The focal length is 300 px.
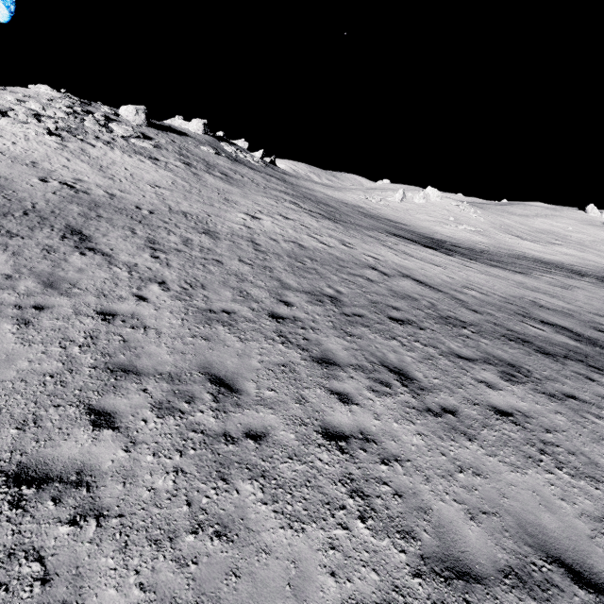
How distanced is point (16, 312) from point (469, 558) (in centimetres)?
911

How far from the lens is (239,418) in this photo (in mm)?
5062

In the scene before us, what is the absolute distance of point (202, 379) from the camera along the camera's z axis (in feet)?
18.8

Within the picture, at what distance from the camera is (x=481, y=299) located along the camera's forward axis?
47.1 feet

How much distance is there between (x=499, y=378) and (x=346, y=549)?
642 cm

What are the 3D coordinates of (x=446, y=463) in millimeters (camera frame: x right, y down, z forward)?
(2421, 2705, 5047)

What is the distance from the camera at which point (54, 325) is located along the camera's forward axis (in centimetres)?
634

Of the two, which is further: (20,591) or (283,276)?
(283,276)

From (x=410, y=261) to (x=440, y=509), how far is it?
632 inches

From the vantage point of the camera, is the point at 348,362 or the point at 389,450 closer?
the point at 389,450

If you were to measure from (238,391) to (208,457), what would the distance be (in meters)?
1.44

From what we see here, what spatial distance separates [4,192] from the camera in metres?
13.3

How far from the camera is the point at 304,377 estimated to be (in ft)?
20.9

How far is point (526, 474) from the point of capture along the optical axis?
5.18m

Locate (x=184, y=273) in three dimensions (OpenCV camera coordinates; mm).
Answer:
(-3888, -952, 9992)

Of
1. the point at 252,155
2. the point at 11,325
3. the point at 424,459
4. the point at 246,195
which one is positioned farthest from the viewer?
the point at 252,155

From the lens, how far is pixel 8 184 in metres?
14.4

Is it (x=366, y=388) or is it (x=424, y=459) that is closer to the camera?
(x=424, y=459)

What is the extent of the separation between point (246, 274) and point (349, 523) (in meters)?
8.56

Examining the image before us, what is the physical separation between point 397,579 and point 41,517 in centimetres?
401

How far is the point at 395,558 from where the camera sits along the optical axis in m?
3.61

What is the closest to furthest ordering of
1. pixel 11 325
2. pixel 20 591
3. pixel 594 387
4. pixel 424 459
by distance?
1. pixel 20 591
2. pixel 424 459
3. pixel 11 325
4. pixel 594 387

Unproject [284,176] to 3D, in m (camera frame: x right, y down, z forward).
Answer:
(-3.17, -22.67, 54.75)
